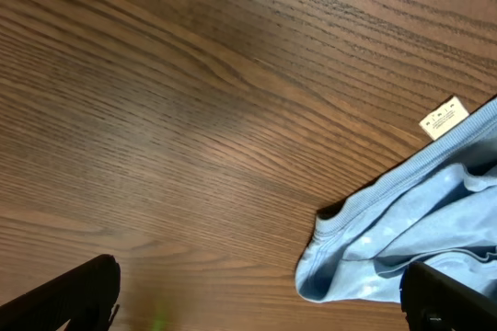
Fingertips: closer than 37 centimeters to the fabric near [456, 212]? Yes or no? yes
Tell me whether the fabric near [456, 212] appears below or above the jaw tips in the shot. above
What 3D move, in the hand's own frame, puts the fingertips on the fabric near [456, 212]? right 15.4 centimeters, then down 6.4 centimeters, then forward 12.4 centimeters
